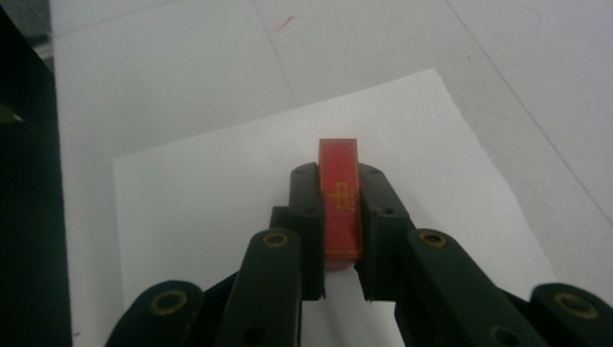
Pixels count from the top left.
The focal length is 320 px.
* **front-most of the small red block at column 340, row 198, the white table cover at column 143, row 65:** the small red block
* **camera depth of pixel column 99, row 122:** 14.4 cm
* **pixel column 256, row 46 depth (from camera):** 15.5 cm
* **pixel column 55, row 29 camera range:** 16.6 cm
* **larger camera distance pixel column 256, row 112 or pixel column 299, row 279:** pixel column 256, row 112
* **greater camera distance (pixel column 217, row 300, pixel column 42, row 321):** pixel column 42, row 321
